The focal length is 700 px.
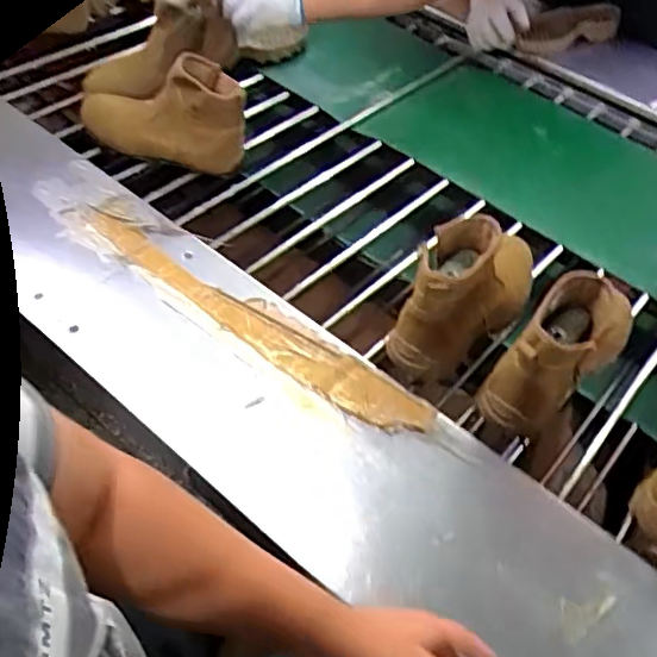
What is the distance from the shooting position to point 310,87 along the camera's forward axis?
1.476 m

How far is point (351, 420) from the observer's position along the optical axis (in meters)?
0.784

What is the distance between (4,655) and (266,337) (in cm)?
57.3

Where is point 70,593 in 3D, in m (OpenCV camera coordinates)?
(-0.133, 0.136, 0.359)

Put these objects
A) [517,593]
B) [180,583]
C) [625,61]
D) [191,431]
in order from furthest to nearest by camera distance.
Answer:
[625,61], [191,431], [517,593], [180,583]

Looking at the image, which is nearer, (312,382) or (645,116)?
(312,382)

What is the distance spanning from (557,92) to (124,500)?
46.69 inches

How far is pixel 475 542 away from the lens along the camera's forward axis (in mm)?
704

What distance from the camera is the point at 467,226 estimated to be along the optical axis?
2.635ft

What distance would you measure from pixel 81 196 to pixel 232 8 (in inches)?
15.97

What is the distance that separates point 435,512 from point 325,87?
3.373 ft

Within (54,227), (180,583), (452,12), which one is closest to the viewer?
(180,583)

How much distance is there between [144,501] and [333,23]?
94.5 centimetres

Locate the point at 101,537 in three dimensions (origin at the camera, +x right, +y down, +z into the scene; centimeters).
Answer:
(-16.3, 15.0, 50.2)

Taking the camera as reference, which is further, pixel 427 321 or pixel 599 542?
pixel 427 321

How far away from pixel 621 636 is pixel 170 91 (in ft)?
2.864

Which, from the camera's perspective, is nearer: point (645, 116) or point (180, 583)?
point (180, 583)

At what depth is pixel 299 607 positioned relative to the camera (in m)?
0.529

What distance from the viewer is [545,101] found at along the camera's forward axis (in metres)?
1.363

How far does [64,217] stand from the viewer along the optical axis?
94.1cm

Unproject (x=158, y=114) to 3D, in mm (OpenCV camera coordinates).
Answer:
(-245, -309, 1008)

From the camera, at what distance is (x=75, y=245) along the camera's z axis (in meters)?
0.921

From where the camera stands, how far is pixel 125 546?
19.95 inches
